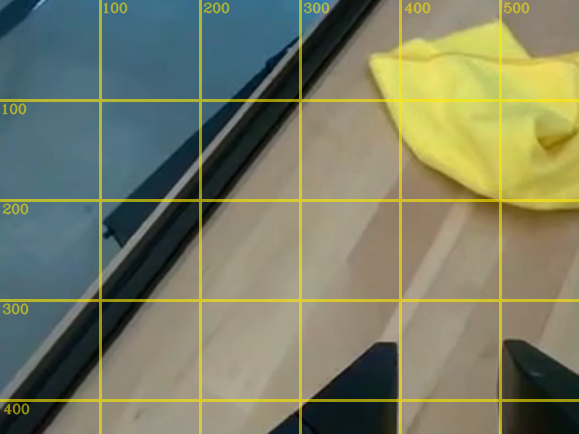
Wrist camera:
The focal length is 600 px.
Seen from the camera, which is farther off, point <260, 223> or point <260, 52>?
Of point <260, 223> and point <260, 52>, the more distant from the viewpoint is point <260, 52>.
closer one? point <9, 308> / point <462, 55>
From the camera's viewpoint, the closer of point <9, 308> and point <462, 55> is point <462, 55>.
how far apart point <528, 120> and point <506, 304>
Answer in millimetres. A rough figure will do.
In the real scene, point <528, 120> and point <506, 304> are separated by 126 mm, point to point.
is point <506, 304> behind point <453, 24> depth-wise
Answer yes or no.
no
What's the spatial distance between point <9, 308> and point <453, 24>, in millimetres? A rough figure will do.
The actual distance between point <9, 308> and point <453, 24> is close to 1202 mm.
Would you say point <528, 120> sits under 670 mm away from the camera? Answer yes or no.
yes
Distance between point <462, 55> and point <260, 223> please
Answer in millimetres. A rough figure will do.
The estimated distance from point <260, 223> to point <462, 55> is 212 mm.
